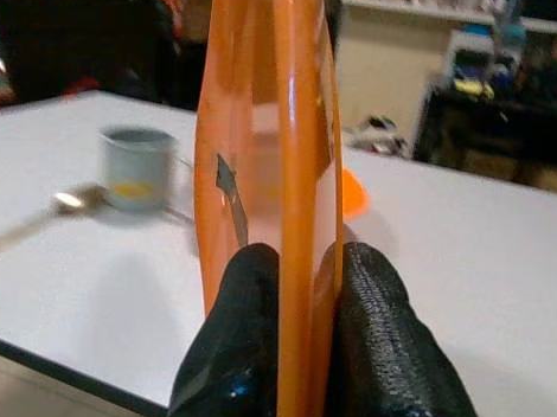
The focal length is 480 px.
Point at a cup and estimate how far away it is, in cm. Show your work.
Pixel: (139, 153)
Opposite edges: (104, 169), (171, 169)
Apparent span = 171 − 104 = 67 px
Actual span ≈ 6.8 cm
Distance from the camera = focal length × actual span / apparent span = 480 × 6.8 / 67 = 48.7 cm
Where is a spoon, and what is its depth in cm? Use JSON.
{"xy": [81, 200], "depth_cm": 48.8}
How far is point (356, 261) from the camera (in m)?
0.080
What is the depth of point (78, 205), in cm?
48.5
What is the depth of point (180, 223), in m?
0.510
